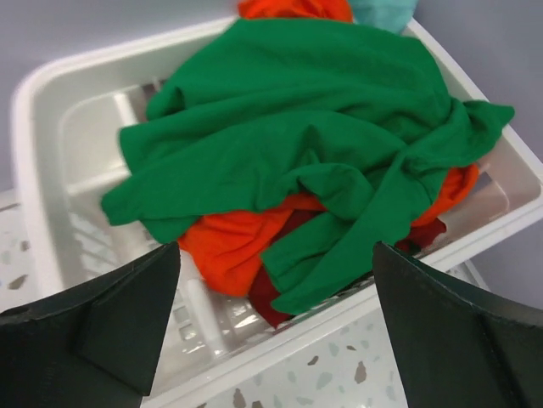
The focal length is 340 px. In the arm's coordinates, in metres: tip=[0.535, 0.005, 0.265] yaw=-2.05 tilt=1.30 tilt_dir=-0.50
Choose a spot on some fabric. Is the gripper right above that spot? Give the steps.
Fabric: pixel (340, 112)
Spot straight below the gripper: (258, 307)
Gap right in the image ~ 0.061 m
Gap up in the image ~ 0.147 m
Image right, in the arm's axes = (cos(yaw), sin(yaw)) = (cos(-2.05), sin(-2.05)) = (-0.461, -0.887)
Image up, in the arm's axes = (-sin(yaw), cos(yaw)) = (0.887, -0.461)
Move = gap right * image right + gap up * image up = 0.061 * (-0.461, -0.887) + 0.147 * (0.887, -0.461) = (0.102, -0.122) m
New position = tip + move = (0.535, 0.005) + (0.102, -0.122) = (0.637, -0.117) m
Length of the move = sqrt(0.102**2 + (-0.122)**2) = 0.159 m
Lined up (within 0.02 m)? 0.159 >= 0.02, so no
